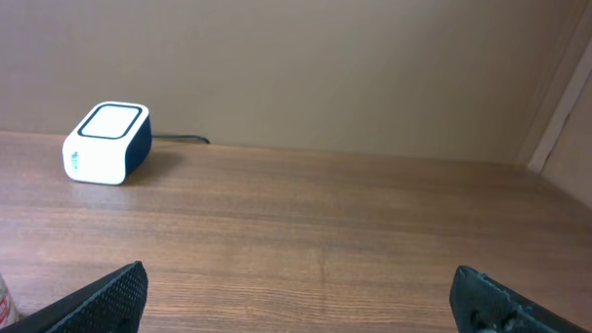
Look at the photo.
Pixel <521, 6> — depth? I'd estimate 21.0 inches.
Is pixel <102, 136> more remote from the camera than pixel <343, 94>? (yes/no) No.
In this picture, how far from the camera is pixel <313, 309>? Roughly 12.0 inches.
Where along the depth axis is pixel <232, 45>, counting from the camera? That's 21.5 inches.
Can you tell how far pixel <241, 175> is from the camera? 20.7 inches, roughly.
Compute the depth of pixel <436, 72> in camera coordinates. Somewhere near 22.9 inches.
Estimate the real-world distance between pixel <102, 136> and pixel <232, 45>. Roughly 10.0 inches.
